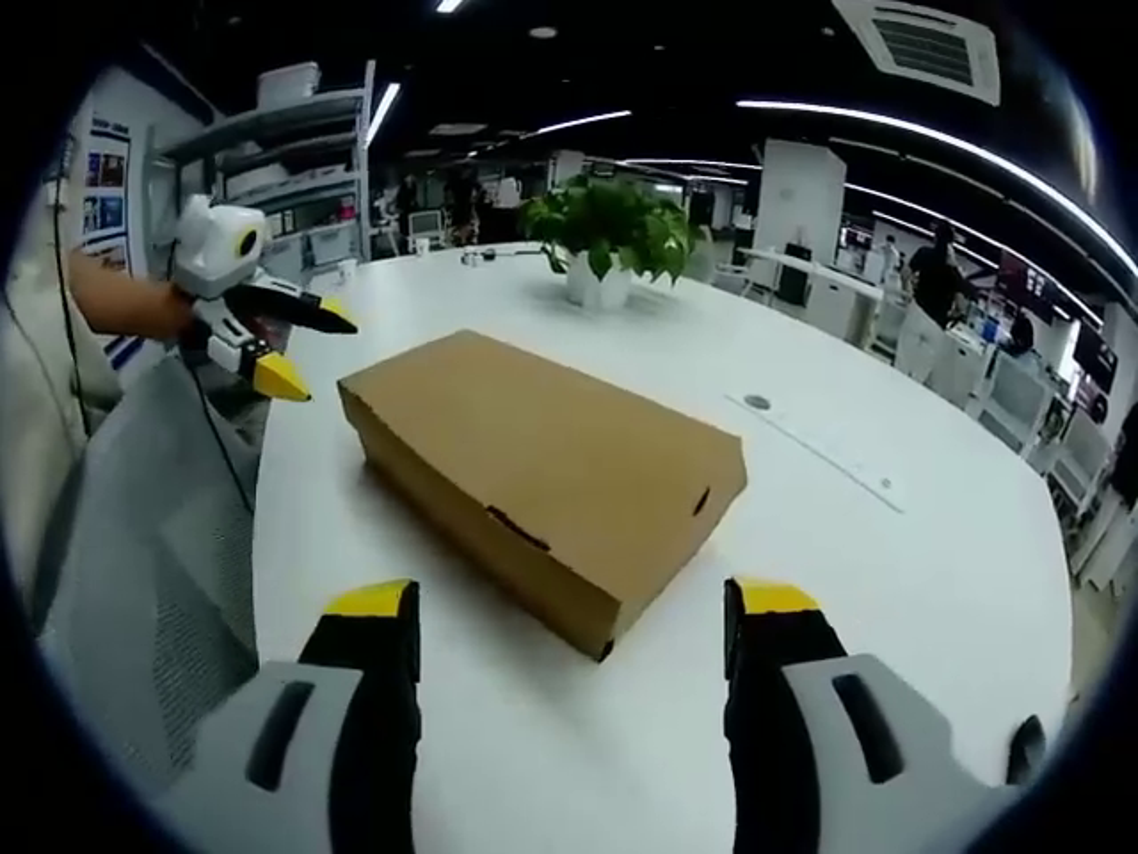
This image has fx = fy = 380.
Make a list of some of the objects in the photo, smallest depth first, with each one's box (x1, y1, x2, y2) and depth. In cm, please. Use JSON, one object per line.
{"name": "brown cardboard box", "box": [340, 331, 747, 660], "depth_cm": 19.4}
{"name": "green potted plant", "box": [521, 176, 699, 310], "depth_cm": 64.5}
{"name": "white storage bin", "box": [261, 235, 304, 283], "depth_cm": 161.3}
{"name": "white storage bin", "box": [308, 222, 356, 267], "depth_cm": 176.4}
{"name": "white office chair", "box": [407, 210, 446, 247], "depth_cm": 400.7}

